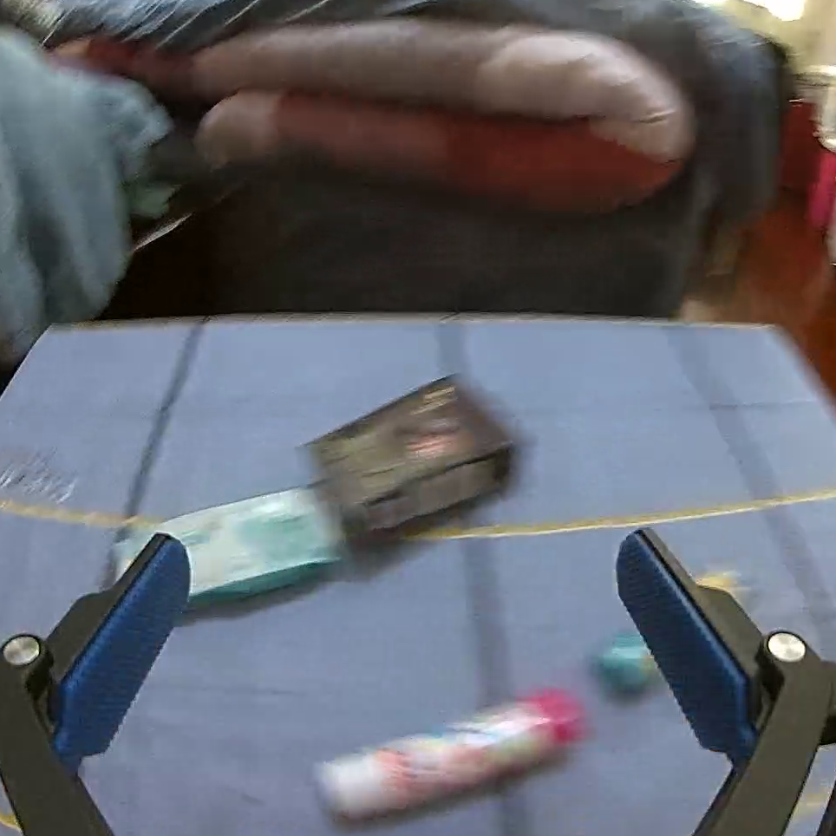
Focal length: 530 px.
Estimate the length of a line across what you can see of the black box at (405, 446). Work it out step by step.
Actual size ~ 5.7 cm
Edge pixels: (384, 405), (439, 513)
Size in the image = sqrt((439 - 384)**2 + (513 - 405)**2) = 121 px
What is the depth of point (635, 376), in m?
0.307
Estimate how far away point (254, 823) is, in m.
0.135
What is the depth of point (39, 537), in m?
0.216
